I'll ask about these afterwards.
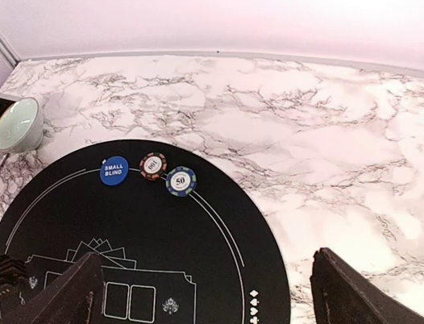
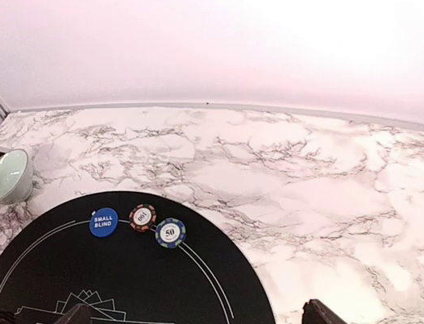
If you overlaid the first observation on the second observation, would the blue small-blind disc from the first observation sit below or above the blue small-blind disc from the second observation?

above

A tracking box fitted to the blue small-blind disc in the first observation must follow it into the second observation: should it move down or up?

down

